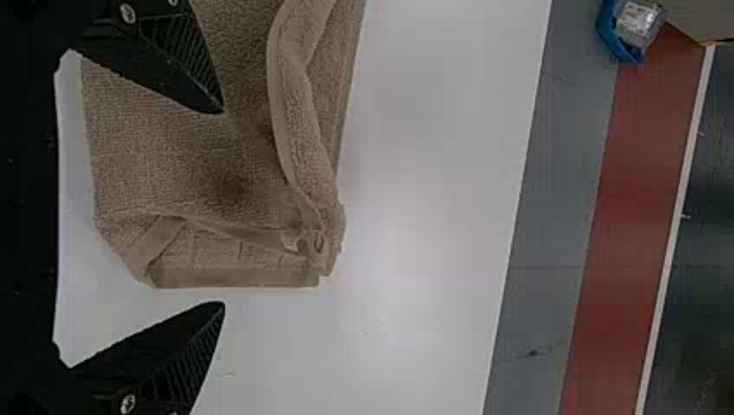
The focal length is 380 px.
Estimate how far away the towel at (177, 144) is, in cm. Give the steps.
Actual size ≈ 14.7 cm
Endpoints: (89, 144), (340, 144)
Size in pixels = 340 − 89 = 251 px
Distance from the camera = focal length × actual size / size in pixels = 380 × 14.7 / 251 = 22.3 cm
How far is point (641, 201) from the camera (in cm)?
205.5
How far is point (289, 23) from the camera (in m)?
0.233
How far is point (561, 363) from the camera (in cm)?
185.6
